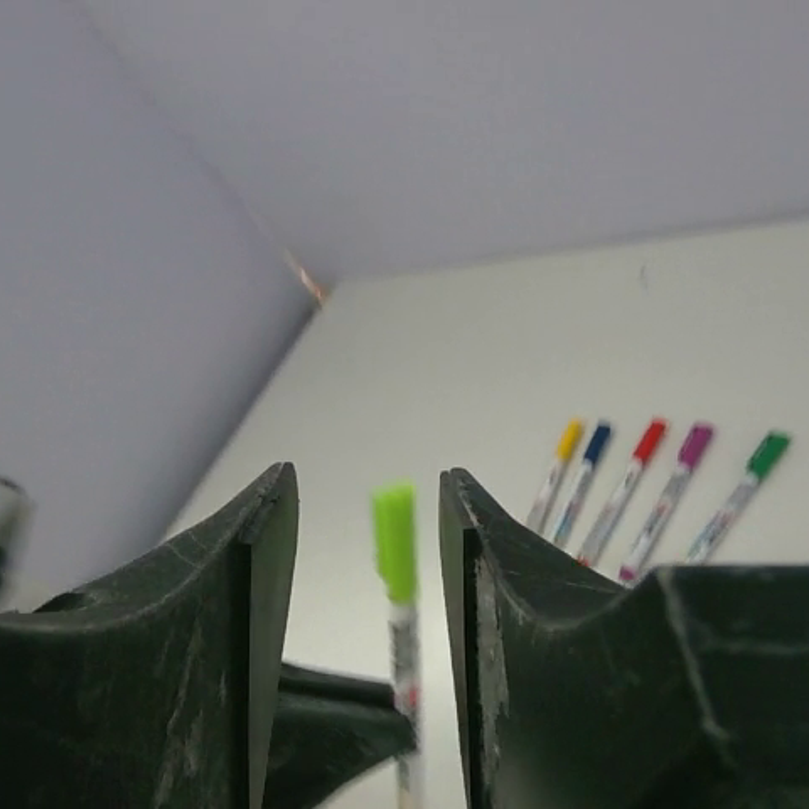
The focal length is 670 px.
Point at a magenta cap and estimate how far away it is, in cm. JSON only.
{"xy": [695, 445], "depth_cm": 50.2}
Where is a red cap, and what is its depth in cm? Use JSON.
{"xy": [658, 425], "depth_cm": 53.2}
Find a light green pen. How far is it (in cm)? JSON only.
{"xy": [395, 501], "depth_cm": 20.9}
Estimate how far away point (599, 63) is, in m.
0.571
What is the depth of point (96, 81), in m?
0.780
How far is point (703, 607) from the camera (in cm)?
3.8
